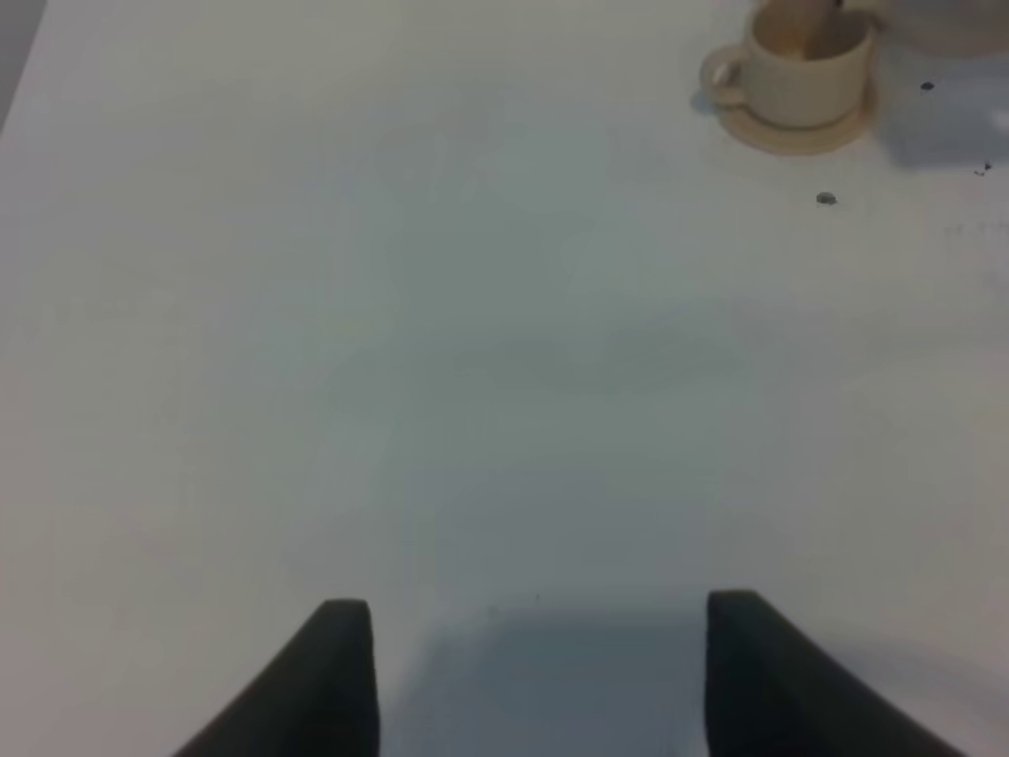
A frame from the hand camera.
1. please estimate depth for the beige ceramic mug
38.4 centimetres
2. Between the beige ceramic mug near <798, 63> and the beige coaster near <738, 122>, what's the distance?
4.3 centimetres
